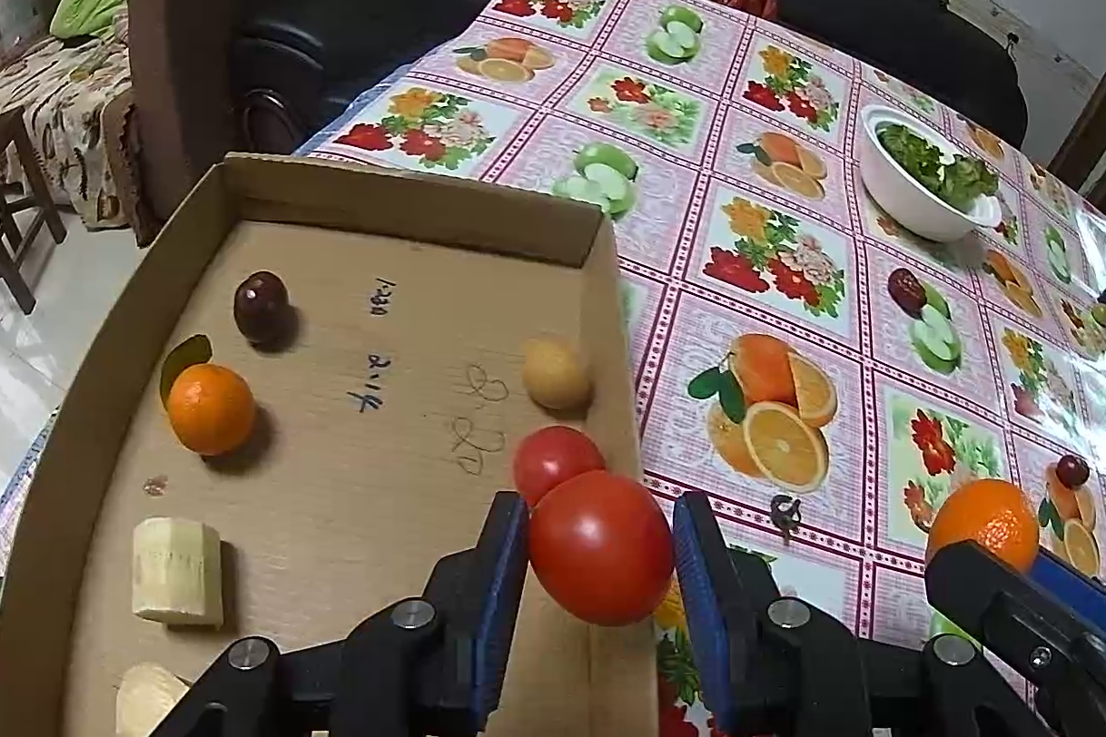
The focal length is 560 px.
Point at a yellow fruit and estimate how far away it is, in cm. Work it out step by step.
Position in the image: (557, 374)
Endpoints: (522, 372), (592, 382)
Size in the image = sqrt((592 - 522)^2 + (382 - 372)^2) = 71 px
Physical size ≈ 2.8 cm
Depth = focal length * physical size / size in the image = 560 * 2.8 / 71 = 22.1 cm
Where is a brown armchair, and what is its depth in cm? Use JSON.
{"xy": [201, 14], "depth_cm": 79.1}
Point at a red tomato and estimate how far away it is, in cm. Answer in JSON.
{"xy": [602, 546], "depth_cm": 10.9}
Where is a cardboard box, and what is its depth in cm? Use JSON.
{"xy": [409, 201], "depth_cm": 25.2}
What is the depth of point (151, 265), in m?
0.18
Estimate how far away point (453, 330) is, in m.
0.24
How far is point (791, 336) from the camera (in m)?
0.30
